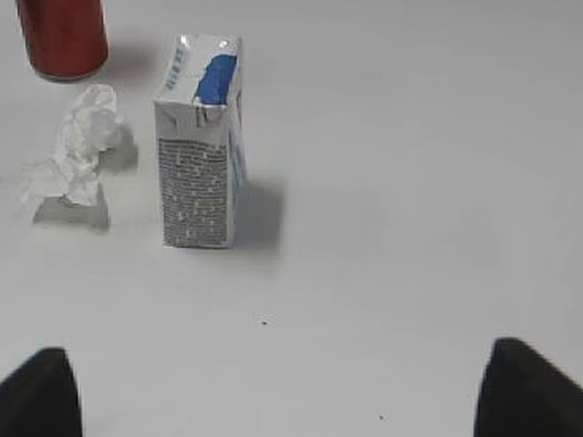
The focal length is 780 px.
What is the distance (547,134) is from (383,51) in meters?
0.141

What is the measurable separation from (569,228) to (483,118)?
0.366 feet

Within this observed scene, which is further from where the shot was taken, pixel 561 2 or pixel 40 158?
pixel 561 2

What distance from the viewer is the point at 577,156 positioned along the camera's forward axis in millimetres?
525

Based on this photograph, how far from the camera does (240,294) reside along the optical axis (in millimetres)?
428

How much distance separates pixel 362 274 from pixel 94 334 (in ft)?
0.496

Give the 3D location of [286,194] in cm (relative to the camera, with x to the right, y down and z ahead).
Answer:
(-0.3, -1.5, 48.7)

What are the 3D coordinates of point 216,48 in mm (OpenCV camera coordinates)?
(-39, -89, 411)

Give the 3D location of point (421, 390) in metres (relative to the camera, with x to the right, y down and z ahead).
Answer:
(0.066, 0.087, 0.390)

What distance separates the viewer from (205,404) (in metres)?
0.379

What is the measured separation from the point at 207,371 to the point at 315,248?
10.4 cm

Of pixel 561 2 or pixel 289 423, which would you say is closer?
pixel 289 423

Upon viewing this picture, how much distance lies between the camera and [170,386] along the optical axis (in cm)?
38.5

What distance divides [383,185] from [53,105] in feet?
0.762

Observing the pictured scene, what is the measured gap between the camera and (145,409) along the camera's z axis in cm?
37.5

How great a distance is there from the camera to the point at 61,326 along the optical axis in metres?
0.408

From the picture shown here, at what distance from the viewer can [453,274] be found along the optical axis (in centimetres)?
44.6

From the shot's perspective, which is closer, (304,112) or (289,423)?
(289,423)

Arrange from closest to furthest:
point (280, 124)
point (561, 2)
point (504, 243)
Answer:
1. point (504, 243)
2. point (280, 124)
3. point (561, 2)

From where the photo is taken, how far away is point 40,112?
0.532 m

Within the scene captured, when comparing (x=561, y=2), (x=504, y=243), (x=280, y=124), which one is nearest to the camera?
(x=504, y=243)

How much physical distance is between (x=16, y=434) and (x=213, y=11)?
1.873 ft

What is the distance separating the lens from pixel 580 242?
468mm
